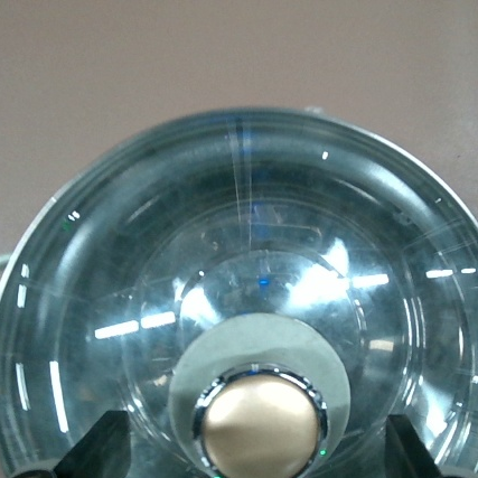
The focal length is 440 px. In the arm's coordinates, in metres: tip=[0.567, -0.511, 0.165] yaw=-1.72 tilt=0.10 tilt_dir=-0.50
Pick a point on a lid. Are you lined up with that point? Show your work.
Lid: pixel (258, 280)
Spot straight below the gripper: (258, 437)
Gap right in the picture: about -0.001 m
Gap up in the picture: about 0.059 m
Picture right, in the arm's axes = (cos(yaw), sin(yaw)) = (cos(-1.72), sin(-1.72)) = (-0.149, -0.989)
Picture up, in the arm's axes = (-sin(yaw), cos(yaw)) = (0.989, -0.149)
Move = gap right * picture right + gap up * picture up = -0.001 * (-0.149, -0.989) + 0.059 * (0.989, -0.149) = (0.058, -0.008) m
New position = tip + move = (0.567, -0.511) + (0.058, -0.008) = (0.625, -0.519) m
Distance to move = sqrt(0.058^2 + (-0.008)^2) = 0.059 m
Lined up (within 0.02 m)? 0.059 >= 0.02, so no
